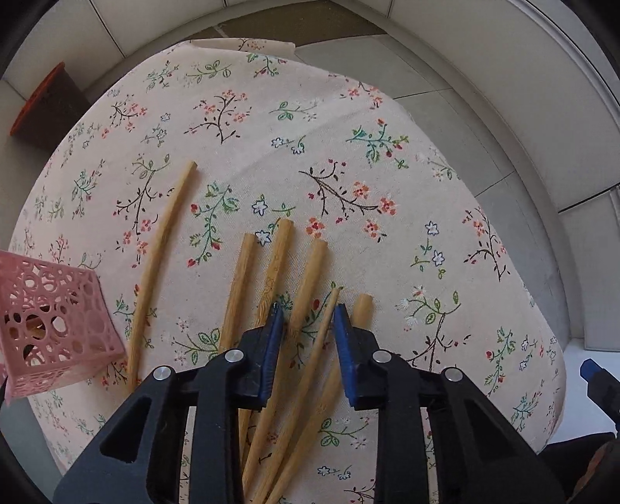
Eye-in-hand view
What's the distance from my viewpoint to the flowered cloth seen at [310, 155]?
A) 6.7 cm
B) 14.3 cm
B)

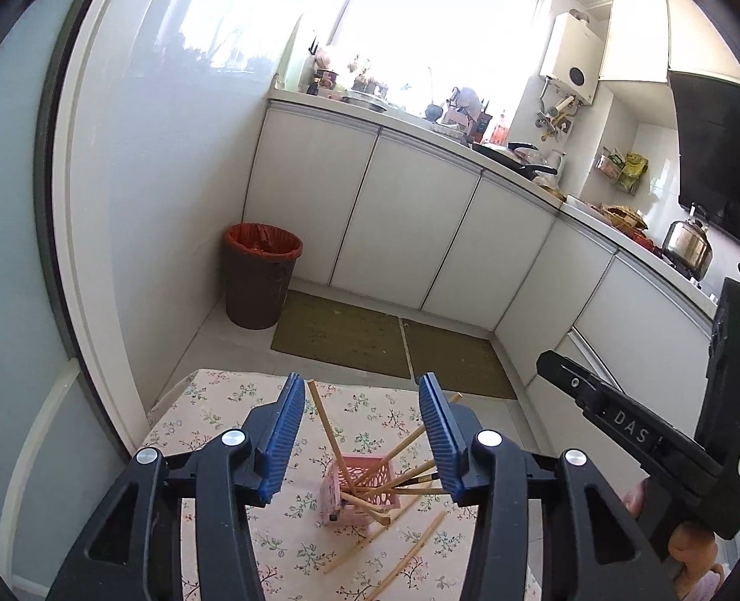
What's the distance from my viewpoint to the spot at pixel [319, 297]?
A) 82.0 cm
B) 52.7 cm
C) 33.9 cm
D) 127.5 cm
D)

